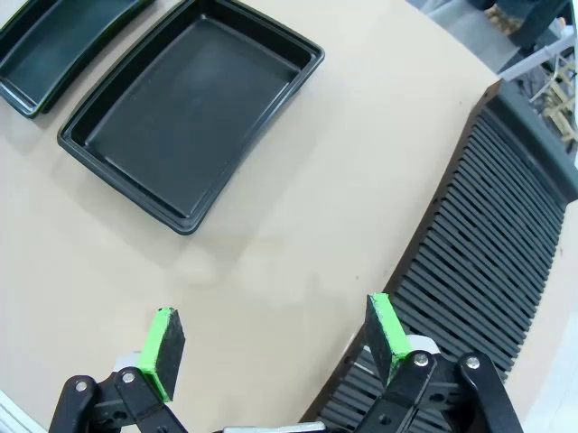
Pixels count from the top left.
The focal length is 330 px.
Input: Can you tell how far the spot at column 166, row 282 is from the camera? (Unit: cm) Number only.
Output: 23.3
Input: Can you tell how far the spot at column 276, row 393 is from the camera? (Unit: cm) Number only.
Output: 23.8
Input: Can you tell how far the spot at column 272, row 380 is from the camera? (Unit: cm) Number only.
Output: 23.9
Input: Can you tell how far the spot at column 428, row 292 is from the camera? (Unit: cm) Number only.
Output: 25.3
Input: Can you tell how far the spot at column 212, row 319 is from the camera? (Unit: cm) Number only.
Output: 23.7
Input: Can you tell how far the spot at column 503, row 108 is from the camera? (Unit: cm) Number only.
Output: 27.4
